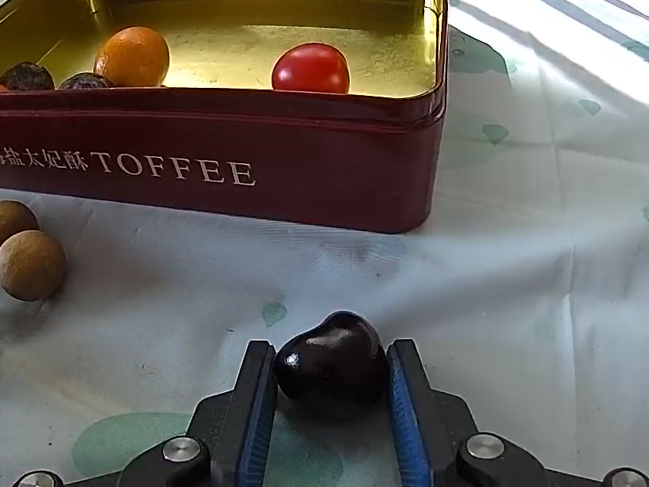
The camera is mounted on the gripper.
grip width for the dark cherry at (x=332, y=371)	2.6 cm
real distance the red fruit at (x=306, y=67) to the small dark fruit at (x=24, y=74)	14.4 cm
